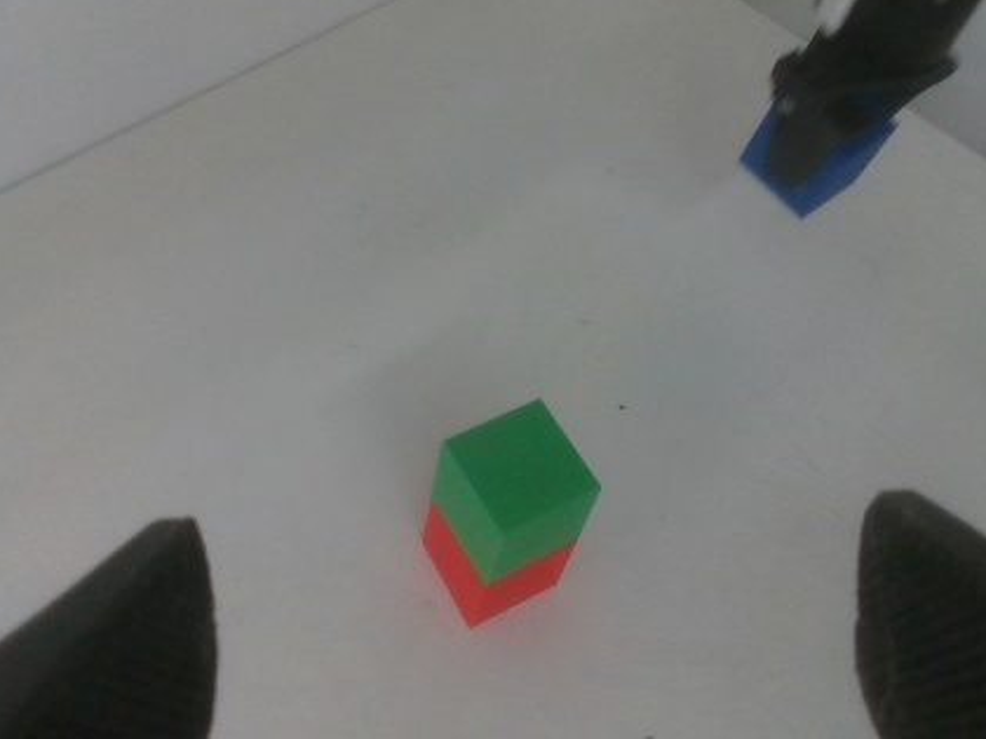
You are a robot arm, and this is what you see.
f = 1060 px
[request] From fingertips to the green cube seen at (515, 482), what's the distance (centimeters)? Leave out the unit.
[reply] 30.2
